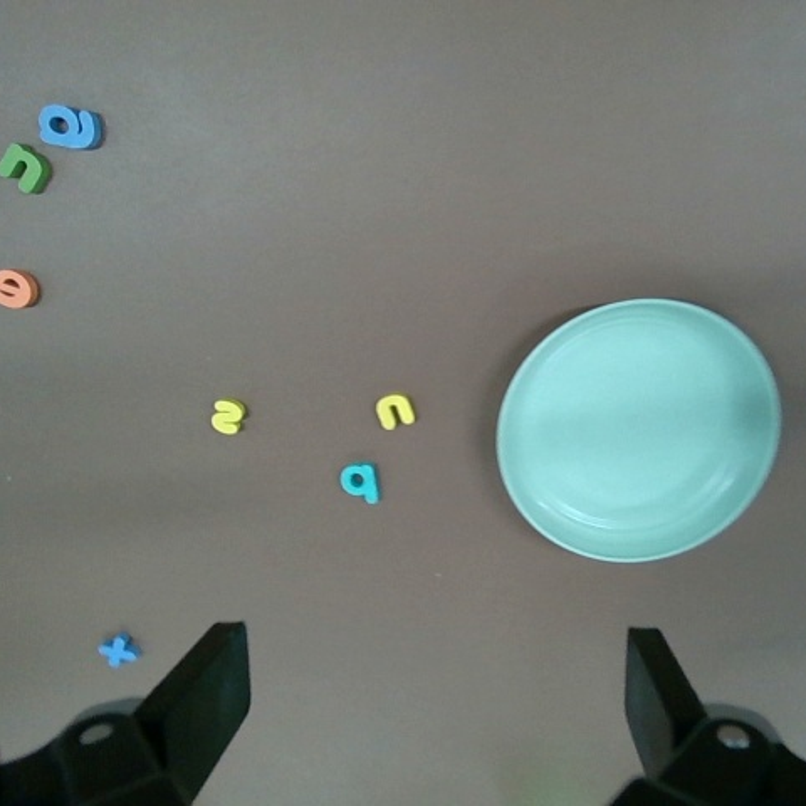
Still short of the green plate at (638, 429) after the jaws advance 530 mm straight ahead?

no

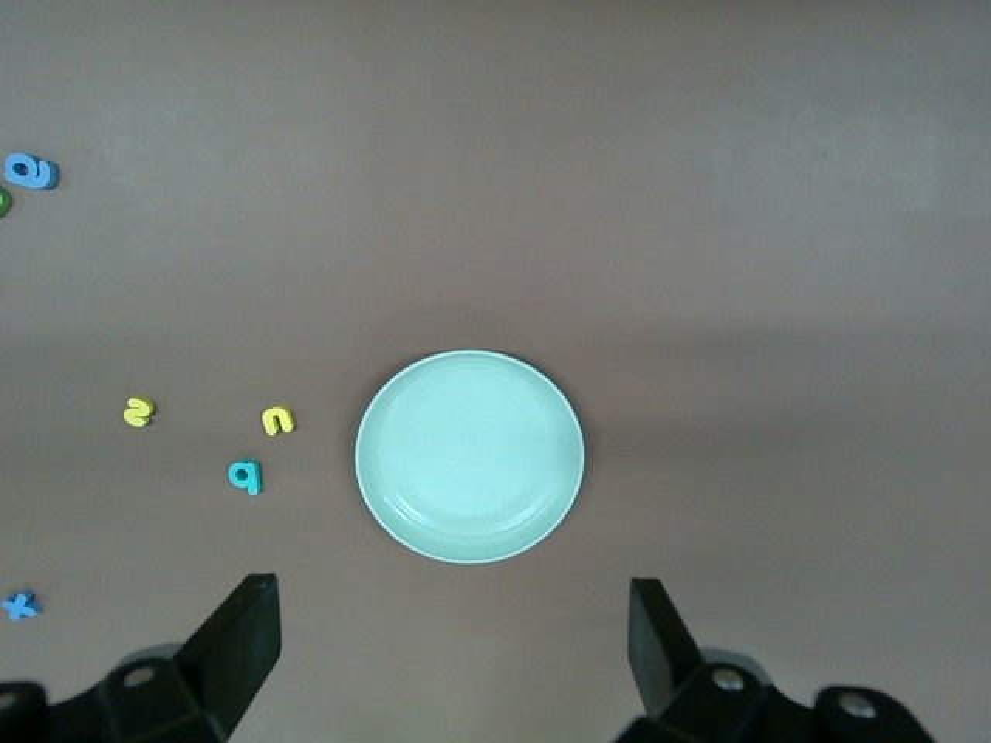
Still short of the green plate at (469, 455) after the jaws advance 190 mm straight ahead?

yes

